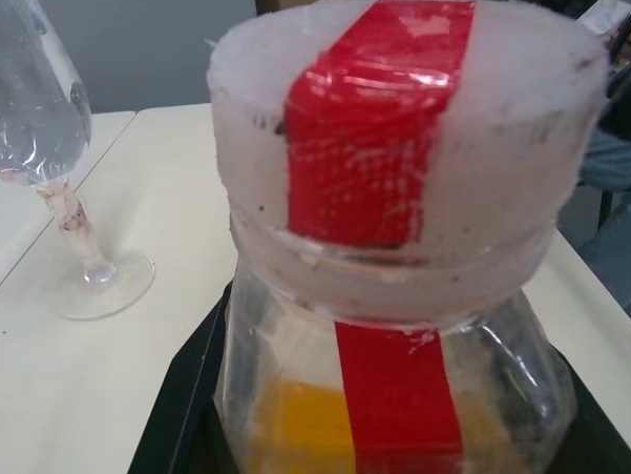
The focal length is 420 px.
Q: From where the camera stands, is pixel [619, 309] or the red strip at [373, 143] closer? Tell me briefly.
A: The red strip at [373, 143] is in front.
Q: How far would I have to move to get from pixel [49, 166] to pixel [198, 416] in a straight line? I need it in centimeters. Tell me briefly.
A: roughly 22.2cm
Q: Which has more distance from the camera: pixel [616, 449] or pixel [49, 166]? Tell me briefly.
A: Pixel [49, 166] lies farther out.
